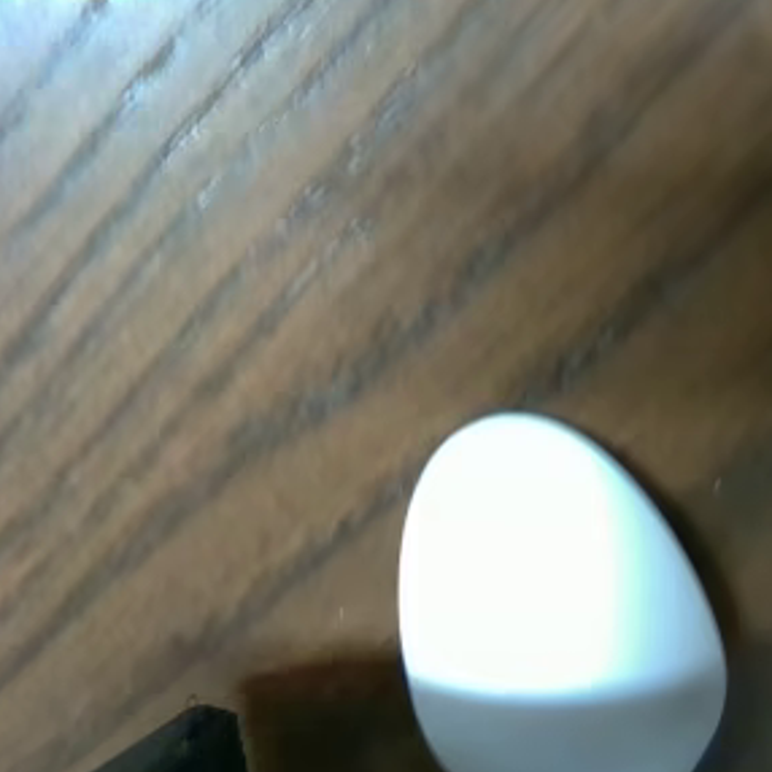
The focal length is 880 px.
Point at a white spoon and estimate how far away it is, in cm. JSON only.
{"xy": [562, 638], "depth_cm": 9.3}
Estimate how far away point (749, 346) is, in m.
0.090
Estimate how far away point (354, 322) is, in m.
0.085
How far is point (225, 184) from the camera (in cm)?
7.9
